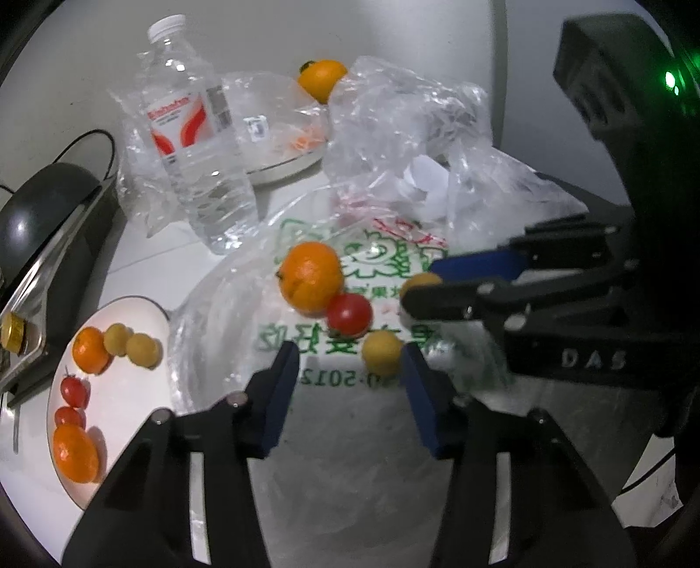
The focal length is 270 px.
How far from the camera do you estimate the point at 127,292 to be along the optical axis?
0.219 metres

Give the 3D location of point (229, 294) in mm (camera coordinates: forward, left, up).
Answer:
(150, 71, -7)

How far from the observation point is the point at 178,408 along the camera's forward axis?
9.2 centimetres

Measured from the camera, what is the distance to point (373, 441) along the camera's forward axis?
12.0cm

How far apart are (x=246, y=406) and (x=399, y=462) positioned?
86mm

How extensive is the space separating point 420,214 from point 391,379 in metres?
0.121

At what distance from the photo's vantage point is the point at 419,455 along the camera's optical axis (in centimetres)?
11.1

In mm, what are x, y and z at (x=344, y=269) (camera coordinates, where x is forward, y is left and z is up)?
(204, 2, 9)

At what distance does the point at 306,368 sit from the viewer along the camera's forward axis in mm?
153

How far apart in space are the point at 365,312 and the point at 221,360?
0.088 m

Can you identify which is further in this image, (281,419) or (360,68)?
(360,68)

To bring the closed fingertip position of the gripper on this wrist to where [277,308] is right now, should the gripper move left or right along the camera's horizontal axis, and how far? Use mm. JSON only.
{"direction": "left", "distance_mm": 49}

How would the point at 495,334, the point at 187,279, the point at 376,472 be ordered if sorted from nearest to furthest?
the point at 495,334
the point at 376,472
the point at 187,279

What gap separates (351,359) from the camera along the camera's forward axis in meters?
0.155

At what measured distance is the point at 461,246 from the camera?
7.57 inches

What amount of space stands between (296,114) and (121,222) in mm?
362

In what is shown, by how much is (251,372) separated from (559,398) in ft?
0.620

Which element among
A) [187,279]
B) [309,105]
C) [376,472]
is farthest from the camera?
[309,105]

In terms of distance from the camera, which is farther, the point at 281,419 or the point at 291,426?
the point at 291,426

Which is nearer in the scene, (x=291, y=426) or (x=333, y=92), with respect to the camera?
(x=291, y=426)

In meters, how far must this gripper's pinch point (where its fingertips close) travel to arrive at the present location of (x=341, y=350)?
0.030

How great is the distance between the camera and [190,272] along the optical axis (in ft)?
0.743

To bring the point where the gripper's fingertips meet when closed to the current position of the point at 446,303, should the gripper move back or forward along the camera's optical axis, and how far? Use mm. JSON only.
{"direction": "back", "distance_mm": 18}

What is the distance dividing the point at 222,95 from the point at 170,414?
216 millimetres

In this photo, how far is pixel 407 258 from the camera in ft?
0.669

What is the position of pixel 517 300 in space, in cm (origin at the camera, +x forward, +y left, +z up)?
(7.8, -5.8, -0.6)

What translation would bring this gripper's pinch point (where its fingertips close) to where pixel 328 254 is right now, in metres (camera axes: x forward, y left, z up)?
(0.030, 0.012, 0.051)
